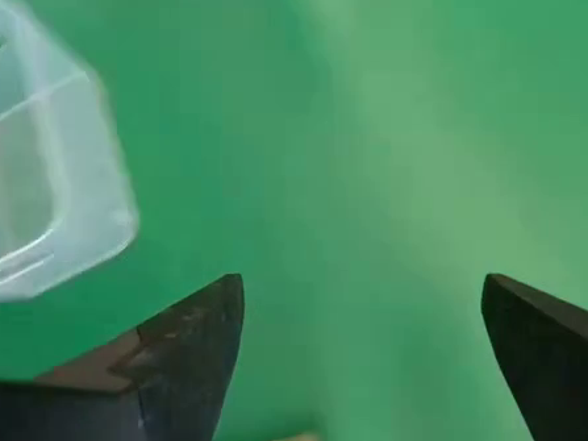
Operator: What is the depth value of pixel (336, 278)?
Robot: ~28.8 cm.
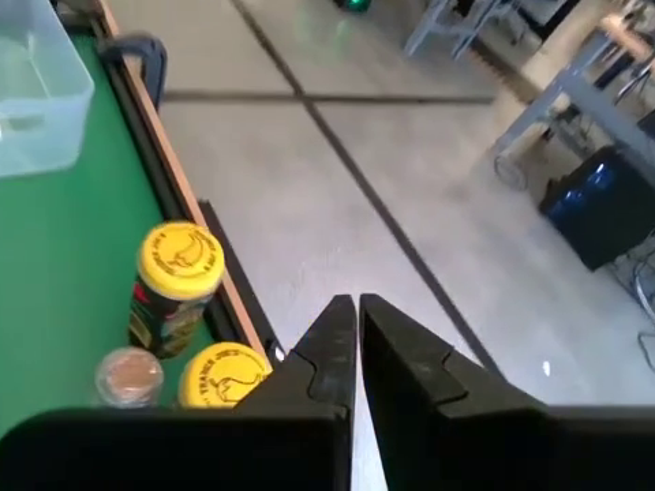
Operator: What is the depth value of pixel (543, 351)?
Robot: ~177.1 cm.
